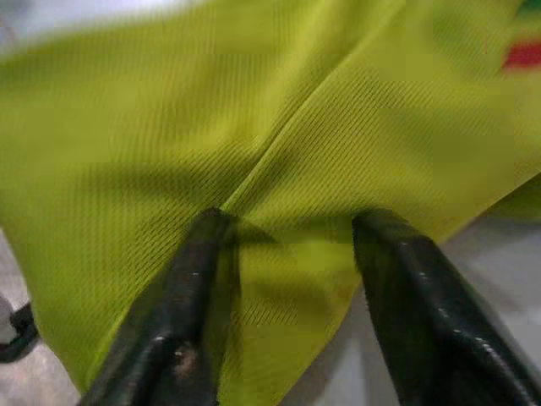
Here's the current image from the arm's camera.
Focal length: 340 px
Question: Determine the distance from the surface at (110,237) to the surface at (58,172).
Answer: 24 millimetres.

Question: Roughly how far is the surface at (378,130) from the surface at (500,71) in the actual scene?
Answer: 49 millimetres.

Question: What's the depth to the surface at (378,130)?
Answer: 99 millimetres.

